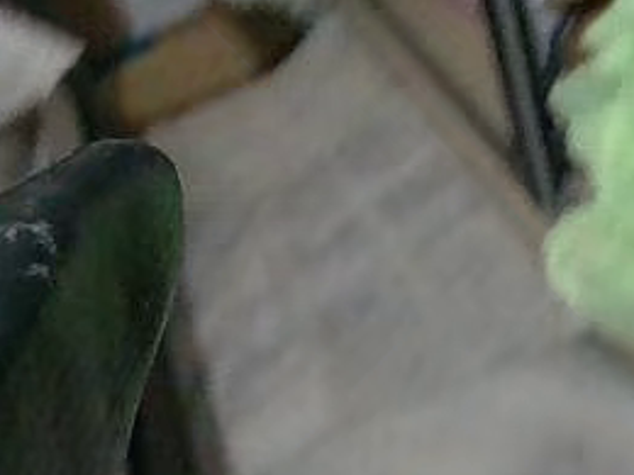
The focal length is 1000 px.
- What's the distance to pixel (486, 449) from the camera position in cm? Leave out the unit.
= 95.6
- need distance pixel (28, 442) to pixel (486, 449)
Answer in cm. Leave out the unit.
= 92.3
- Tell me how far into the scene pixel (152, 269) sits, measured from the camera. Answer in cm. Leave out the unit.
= 9.5
